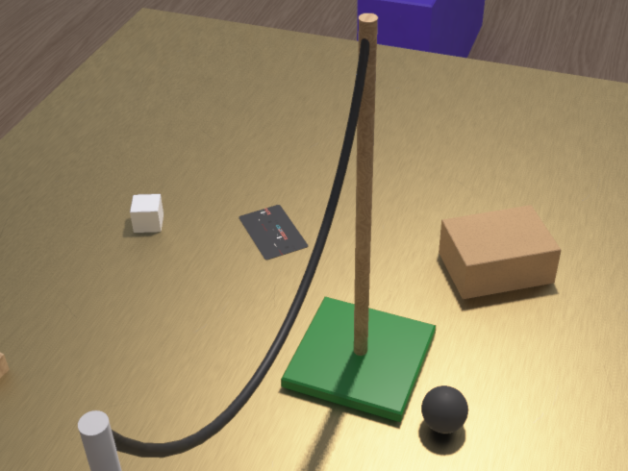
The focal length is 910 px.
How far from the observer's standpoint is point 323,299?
0.959 m

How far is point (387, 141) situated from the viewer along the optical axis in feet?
3.932

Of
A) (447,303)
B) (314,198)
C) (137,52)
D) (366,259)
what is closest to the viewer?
(366,259)

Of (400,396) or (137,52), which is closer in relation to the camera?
(400,396)

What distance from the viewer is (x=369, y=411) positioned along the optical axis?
860 mm

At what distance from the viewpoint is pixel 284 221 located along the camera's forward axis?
1077mm

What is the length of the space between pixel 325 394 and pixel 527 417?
189 mm

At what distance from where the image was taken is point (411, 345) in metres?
0.907

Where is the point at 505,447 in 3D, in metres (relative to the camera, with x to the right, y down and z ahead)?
(0.173, 0.191, 0.832)

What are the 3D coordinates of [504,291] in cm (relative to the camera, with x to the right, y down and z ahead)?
(20.4, 6.0, 98.2)

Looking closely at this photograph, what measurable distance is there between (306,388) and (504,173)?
0.426 m

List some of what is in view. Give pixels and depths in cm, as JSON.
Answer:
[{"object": "card", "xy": [273, 232], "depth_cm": 106.3}, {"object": "ball", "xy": [444, 409], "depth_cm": 81.8}, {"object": "cube", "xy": [146, 213], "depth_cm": 104.9}, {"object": "box", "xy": [498, 251], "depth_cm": 95.9}]

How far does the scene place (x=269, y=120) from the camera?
1241 millimetres

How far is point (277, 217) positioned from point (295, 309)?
0.435 meters

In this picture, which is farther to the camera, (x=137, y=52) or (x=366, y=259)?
(x=137, y=52)

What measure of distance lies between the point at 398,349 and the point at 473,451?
12.6 cm

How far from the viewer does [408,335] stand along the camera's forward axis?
3.008 ft

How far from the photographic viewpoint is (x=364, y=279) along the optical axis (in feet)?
2.726
